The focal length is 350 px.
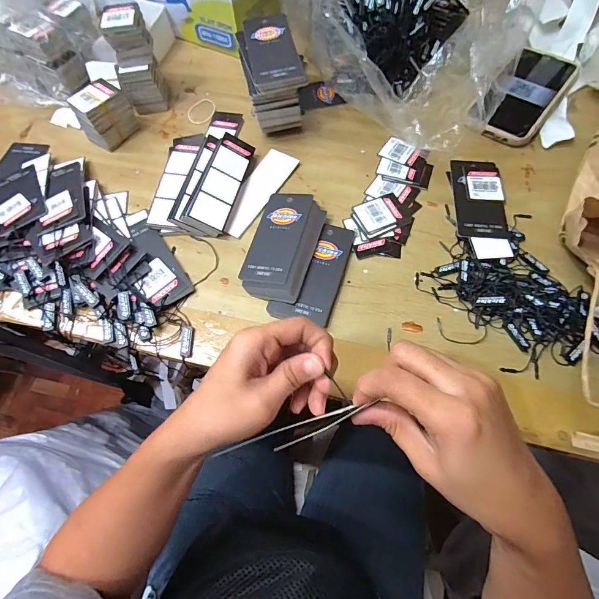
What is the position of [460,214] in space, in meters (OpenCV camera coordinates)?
(0.166, -0.088, 0.362)

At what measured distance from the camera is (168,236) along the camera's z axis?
14.64 inches

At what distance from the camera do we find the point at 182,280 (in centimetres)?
34.6

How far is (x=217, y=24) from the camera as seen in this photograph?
465mm

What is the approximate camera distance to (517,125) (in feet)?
1.311

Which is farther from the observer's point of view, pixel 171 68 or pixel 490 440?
pixel 171 68

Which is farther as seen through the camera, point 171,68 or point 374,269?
point 171,68

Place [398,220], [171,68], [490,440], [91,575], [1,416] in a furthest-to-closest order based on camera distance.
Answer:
[1,416]
[171,68]
[398,220]
[91,575]
[490,440]

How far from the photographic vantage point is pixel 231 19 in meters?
0.444

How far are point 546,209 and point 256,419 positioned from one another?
365 mm

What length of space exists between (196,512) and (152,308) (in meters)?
0.281

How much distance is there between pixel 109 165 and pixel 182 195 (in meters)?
0.130

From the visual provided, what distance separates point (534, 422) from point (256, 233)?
0.301m

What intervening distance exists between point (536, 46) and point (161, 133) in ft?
1.626

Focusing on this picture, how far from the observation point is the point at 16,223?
35.6 cm

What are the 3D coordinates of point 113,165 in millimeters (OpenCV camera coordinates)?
(-225, -161, 423)

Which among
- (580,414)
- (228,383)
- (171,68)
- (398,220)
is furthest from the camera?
(171,68)

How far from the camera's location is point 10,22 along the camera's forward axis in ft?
1.311

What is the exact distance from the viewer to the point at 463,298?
32.6cm

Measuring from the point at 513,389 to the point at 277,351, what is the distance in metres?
0.213

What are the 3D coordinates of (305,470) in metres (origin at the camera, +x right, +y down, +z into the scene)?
(0.011, 0.287, 0.590)

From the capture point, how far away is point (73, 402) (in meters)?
1.190
